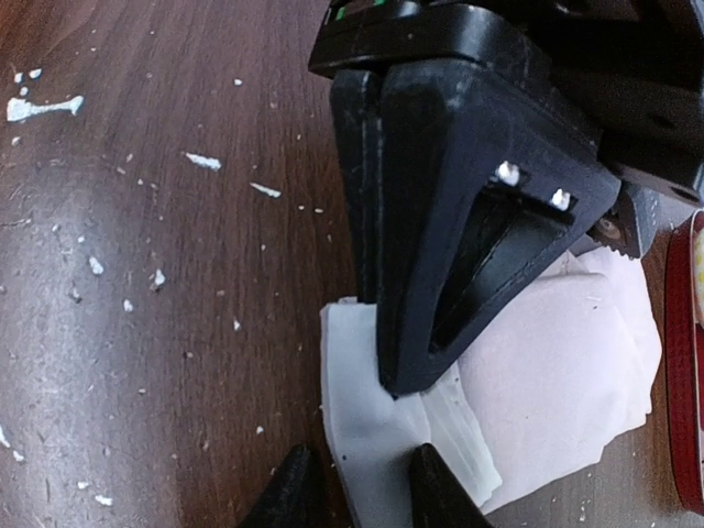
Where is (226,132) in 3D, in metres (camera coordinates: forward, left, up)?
(0.115, 0.044, 0.043)

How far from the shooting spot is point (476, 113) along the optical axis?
0.165 feet

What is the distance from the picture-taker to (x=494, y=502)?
114 millimetres

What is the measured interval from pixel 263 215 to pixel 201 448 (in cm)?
7.1

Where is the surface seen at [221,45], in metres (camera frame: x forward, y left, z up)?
(0.124, 0.053, 0.085)

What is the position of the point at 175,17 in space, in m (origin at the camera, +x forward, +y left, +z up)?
(0.119, 0.075, 0.101)

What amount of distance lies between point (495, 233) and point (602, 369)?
12.6 cm

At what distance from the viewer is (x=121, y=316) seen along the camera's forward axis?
0.088 meters

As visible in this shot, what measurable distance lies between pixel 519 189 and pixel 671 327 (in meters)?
0.244

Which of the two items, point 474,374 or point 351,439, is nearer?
point 351,439

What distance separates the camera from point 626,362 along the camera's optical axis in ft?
0.541

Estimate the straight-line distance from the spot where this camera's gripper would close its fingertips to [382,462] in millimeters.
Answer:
5

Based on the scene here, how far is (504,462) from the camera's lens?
118 millimetres

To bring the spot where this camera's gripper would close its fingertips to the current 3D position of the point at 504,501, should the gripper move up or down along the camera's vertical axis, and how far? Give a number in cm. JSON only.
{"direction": "down", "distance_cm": 3.7}

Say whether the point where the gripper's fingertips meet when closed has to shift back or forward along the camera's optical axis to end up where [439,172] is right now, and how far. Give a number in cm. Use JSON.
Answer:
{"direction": "back", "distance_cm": 3.6}

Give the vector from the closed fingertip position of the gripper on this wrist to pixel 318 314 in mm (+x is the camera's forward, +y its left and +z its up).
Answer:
(20, 13, 39)

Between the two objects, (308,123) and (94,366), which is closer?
(94,366)

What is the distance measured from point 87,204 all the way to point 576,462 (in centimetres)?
21.7

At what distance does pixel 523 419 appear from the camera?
126 mm

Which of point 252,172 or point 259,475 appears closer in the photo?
point 259,475

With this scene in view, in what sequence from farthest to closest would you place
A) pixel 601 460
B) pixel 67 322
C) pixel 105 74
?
pixel 601 460 → pixel 105 74 → pixel 67 322

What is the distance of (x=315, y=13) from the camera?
14.8 cm

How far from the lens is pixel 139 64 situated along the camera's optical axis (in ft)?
0.356

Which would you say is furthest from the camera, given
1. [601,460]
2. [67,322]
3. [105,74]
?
[601,460]

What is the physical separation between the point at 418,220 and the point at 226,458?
0.081m

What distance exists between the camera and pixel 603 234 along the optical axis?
134 millimetres
